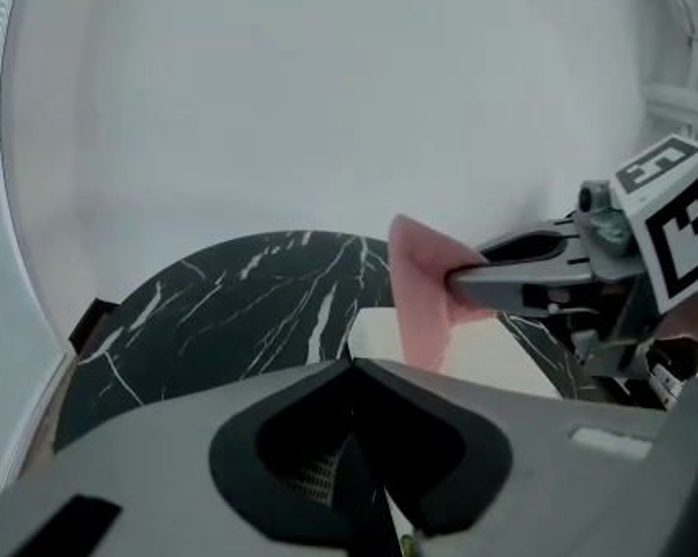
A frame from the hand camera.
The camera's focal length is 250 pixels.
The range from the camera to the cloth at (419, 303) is 8 inches.
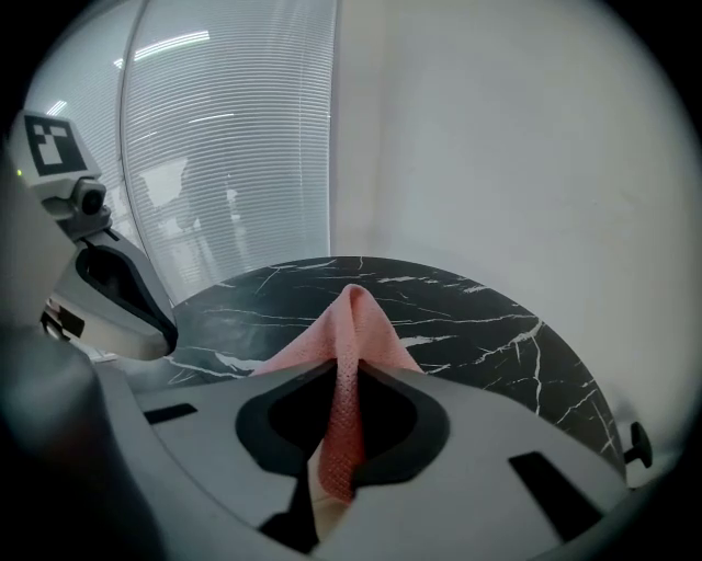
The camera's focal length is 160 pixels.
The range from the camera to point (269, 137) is 24 inches.
